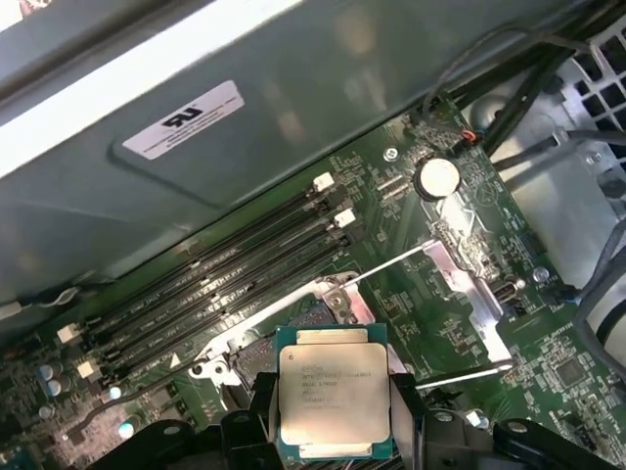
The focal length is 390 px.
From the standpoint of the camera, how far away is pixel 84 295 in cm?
20.2

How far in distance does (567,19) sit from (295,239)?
0.609ft

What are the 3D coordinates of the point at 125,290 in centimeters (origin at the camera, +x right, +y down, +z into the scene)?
(-9.8, 2.7, 20.5)

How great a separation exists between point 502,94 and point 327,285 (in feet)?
0.489

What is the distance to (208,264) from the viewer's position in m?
0.206

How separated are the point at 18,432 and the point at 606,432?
0.310m

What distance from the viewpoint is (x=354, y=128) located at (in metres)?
0.196

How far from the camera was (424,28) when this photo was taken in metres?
0.124

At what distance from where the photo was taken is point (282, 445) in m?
0.152

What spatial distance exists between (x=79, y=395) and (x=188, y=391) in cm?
5.9

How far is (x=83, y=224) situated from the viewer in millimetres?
123

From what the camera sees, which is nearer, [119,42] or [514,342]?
[119,42]

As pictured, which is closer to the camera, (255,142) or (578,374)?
(255,142)

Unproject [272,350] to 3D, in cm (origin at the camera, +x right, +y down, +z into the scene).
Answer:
(-2.0, 5.7, 20.1)

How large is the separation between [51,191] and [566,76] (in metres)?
0.248

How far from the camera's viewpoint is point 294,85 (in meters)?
0.112

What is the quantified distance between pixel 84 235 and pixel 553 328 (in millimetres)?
222

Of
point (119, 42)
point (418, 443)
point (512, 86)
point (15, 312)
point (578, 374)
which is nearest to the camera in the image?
point (119, 42)

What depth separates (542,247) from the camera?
0.199 metres

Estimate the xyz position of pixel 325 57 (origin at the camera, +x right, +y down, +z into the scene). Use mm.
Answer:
(4, -49, 105)

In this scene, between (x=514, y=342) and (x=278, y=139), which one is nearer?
(x=278, y=139)

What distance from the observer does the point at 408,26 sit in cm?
11.6

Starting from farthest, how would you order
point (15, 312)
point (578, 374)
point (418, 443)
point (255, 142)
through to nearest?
point (578, 374)
point (15, 312)
point (255, 142)
point (418, 443)
